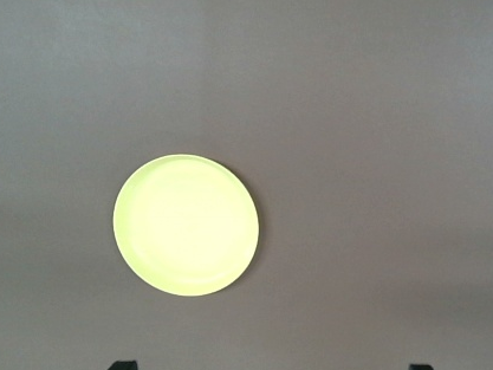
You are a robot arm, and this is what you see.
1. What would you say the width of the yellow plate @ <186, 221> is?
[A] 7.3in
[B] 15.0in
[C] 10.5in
A
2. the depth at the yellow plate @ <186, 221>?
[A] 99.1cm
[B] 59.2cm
B
